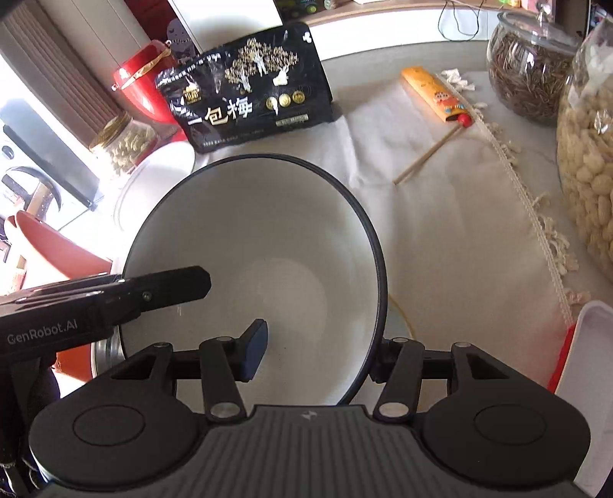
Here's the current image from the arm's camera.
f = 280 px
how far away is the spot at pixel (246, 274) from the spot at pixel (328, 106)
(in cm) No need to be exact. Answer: 30
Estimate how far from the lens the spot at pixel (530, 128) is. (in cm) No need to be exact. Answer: 29
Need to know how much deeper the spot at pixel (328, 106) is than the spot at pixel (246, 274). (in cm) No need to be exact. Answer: 19
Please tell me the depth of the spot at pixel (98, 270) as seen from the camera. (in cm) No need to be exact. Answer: 62
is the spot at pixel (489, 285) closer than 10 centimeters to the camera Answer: No.
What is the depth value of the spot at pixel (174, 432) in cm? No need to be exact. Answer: 5
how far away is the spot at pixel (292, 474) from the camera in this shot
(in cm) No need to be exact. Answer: 4
